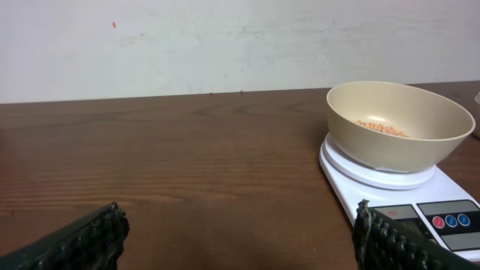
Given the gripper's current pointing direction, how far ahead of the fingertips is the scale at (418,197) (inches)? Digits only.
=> 6.0
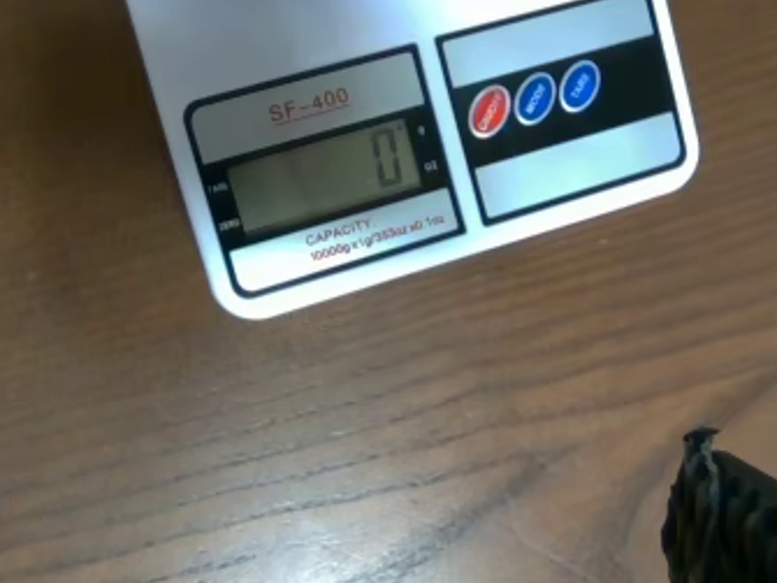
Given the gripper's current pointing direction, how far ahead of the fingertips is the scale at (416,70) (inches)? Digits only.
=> 5.5
